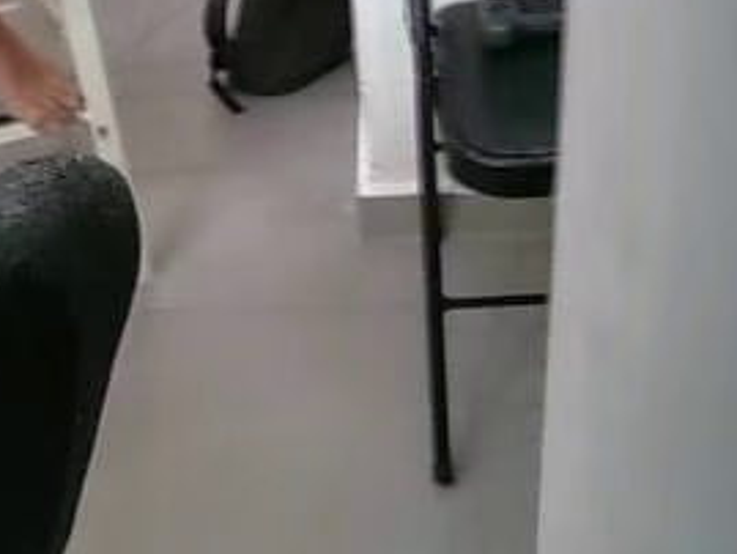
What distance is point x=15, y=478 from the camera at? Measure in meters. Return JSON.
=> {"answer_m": 0.072}
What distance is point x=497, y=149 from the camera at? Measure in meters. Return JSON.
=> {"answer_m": 0.861}
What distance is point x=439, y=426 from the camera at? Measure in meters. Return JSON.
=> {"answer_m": 1.158}
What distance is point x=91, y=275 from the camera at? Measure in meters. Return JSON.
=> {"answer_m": 0.083}
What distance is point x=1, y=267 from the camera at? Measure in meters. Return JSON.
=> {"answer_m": 0.075}
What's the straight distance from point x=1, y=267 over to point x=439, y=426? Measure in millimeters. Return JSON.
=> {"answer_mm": 1098}
